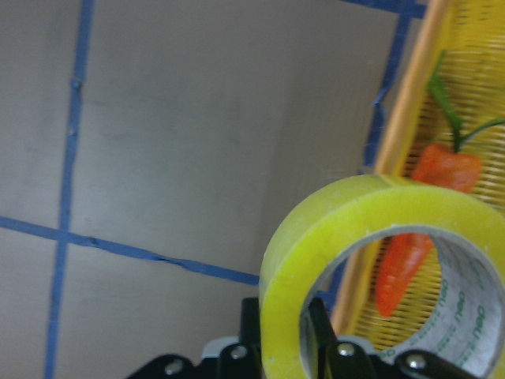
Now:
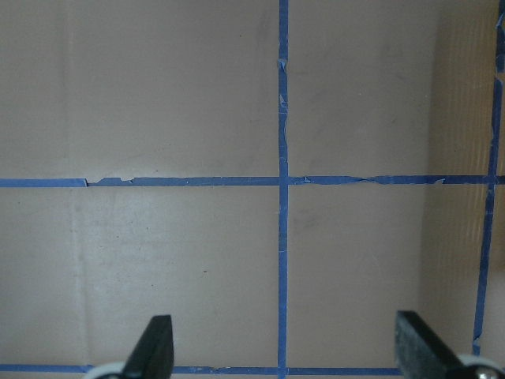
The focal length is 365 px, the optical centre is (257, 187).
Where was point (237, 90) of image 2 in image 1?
[14, 104]
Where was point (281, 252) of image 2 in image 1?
[47, 322]
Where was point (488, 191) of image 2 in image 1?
hidden
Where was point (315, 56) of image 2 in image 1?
[122, 83]
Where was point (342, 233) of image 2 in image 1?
[126, 318]
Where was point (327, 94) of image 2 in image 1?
[132, 138]
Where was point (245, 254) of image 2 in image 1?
[2, 313]
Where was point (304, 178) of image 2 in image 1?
[87, 240]
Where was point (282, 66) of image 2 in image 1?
[75, 87]
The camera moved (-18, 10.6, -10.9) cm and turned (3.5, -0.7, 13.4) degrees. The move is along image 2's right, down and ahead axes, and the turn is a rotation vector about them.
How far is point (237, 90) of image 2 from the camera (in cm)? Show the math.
Match in image 1: (14, 104)
Lens distortion: small
With the camera's turn undone = (14, 104) rotated by (-3.5, 0.7, -13.4) degrees = (12, 184)
Parallax in x = 12 − 237 = -225 px
Pixels from centre = 12 − 257 = -245 px
Depth = (focal length × move right − pixels from centre × move ahead) / parallax = (365 × (-18) − (-245) × (-10.9)) / (-225) = (-6570 − 2670.5) / (-225) = -9240.5 / (-225) = 41.1 cm
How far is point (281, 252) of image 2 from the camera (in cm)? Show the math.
Match in image 1: (47, 322)
Lens distortion: small
With the camera's turn undone = (47, 322) rotated by (-3.5, 0.7, -13.4) degrees = (87, 393)
Parallax in x = 87 − 281 = -194 px
Pixels from centre = 87 − 257 = -170 px
Depth = (focal length × move right − pixels from centre × move ahead) / parallax = (365 × (-18) − (-170) × (-10.9)) / (-194) = (-6570 − 1853) / (-194) = -8423 / (-194) = 43.4 cm
